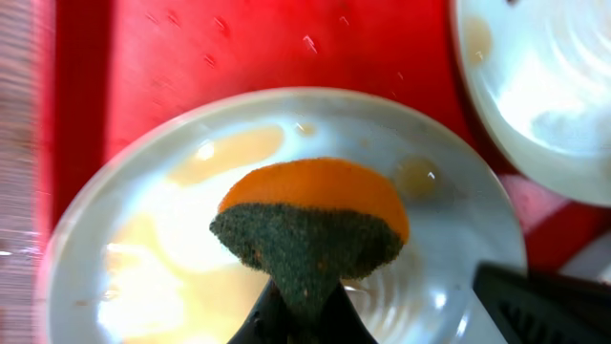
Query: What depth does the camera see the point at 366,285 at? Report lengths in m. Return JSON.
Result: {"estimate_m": 0.140}
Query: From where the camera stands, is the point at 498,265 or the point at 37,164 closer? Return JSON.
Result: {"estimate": "point at 37,164"}
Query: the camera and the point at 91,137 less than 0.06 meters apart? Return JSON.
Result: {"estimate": false}
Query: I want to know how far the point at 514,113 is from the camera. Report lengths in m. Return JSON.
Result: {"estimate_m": 0.126}
